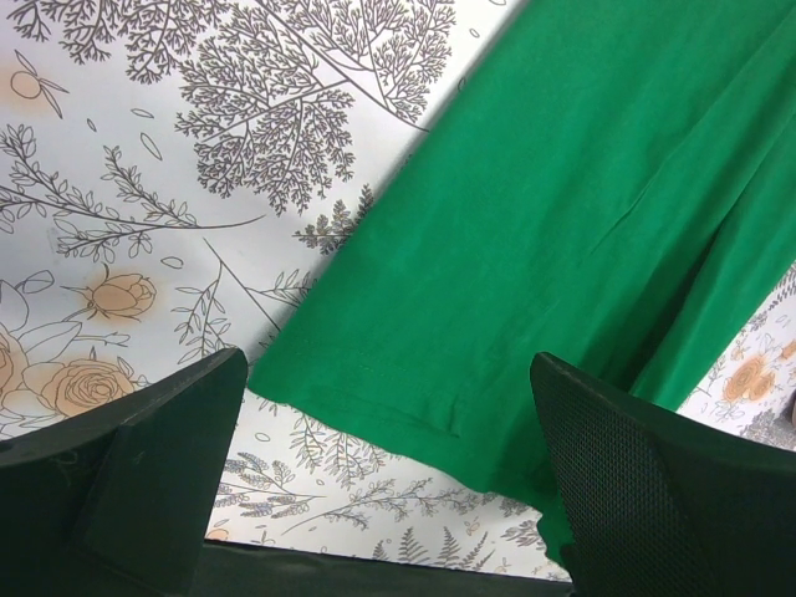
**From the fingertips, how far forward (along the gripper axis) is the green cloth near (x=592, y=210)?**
I'd say 99 mm.

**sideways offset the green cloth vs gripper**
97 mm to the right to line up with the green cloth.

